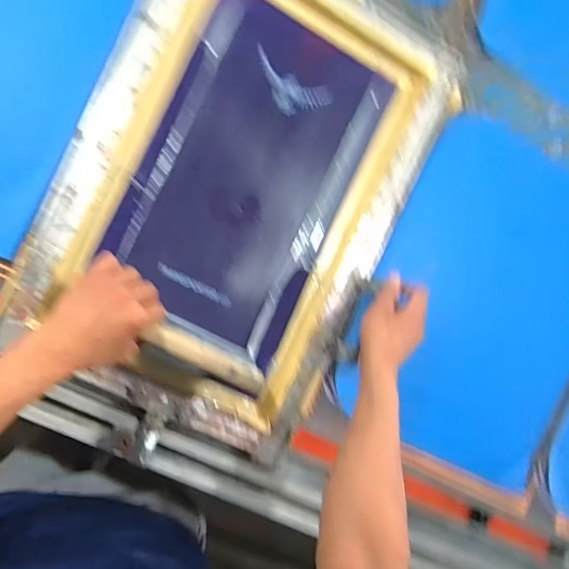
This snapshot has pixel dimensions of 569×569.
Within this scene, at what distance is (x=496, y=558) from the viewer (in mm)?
705

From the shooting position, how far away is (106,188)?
0.52 m

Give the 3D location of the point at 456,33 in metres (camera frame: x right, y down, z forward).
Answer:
(0.225, -0.336, 0.689)

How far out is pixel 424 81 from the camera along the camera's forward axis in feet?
2.10

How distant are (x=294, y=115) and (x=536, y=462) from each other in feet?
2.14

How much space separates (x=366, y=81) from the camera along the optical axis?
635mm

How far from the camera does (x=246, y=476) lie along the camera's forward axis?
1.832 feet

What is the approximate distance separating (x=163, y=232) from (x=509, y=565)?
0.72 metres

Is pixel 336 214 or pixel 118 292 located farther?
pixel 336 214

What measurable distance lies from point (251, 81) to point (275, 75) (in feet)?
0.10

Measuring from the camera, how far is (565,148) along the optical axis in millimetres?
739

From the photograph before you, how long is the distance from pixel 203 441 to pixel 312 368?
16.8 centimetres

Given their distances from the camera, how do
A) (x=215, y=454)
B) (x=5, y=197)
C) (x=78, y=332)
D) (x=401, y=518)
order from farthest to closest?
1. (x=5, y=197)
2. (x=215, y=454)
3. (x=401, y=518)
4. (x=78, y=332)

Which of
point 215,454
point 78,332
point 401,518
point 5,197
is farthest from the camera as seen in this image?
point 5,197

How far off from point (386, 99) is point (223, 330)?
373 mm

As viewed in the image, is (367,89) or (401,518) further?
(367,89)

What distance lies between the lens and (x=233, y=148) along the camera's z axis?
1.948 feet

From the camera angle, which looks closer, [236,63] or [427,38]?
[236,63]

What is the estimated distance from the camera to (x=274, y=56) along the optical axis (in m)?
0.60

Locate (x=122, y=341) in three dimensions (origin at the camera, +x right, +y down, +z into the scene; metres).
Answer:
(-0.153, 0.053, 0.400)

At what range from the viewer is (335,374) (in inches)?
23.98

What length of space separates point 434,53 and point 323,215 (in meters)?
0.25

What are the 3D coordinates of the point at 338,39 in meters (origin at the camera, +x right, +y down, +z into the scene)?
(0.062, -0.312, 0.630)
